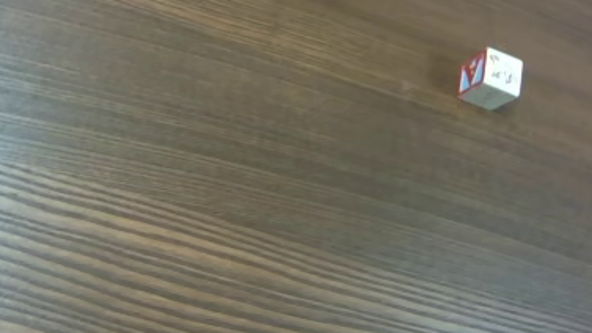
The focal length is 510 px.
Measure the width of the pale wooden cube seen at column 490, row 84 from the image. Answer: About 42 mm
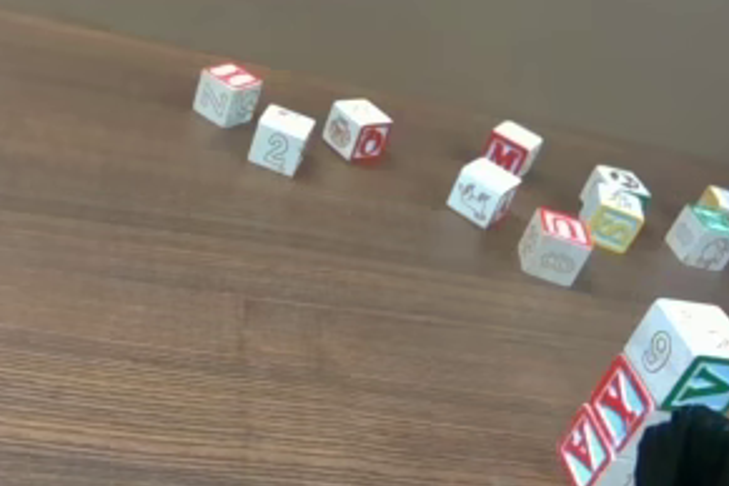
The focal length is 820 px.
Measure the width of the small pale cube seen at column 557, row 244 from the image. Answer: About 36 mm
